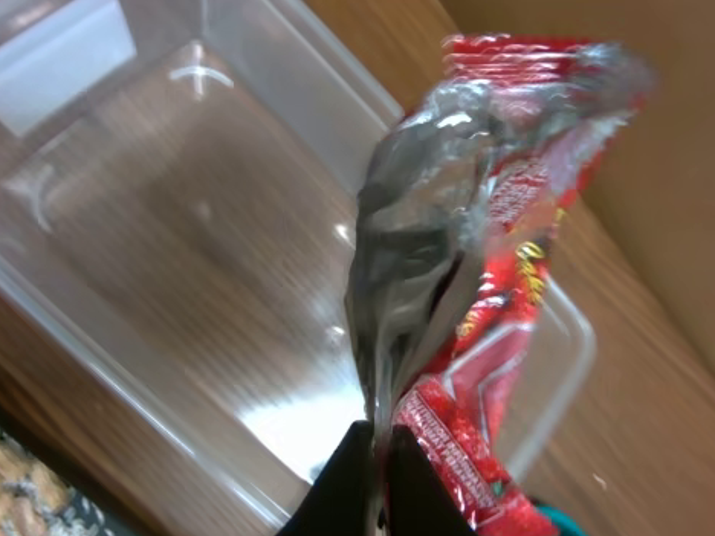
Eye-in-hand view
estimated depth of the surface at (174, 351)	12.1 inches
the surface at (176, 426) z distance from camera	11.9 inches
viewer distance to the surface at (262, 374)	12.6 inches
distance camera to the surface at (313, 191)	13.6 inches
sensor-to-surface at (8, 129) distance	10.5 inches
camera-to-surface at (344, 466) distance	2.9 inches
